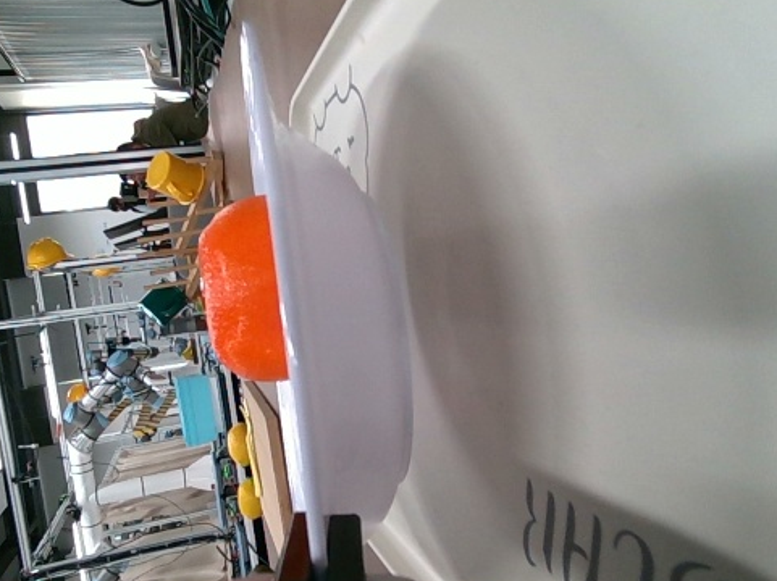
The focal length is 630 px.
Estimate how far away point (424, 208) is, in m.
0.24
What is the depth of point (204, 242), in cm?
21.7
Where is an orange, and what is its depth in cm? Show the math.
Position in the image: (235, 246)
Edges: (229, 206), (252, 380)
Apparent size = √((252 − 229)² + (380 − 206)²) = 176 px
Real size ≈ 6.1 cm
Depth = focal length × real size / apparent size = 630 × 6.1 / 176 = 21.8 cm
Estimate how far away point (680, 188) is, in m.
0.12
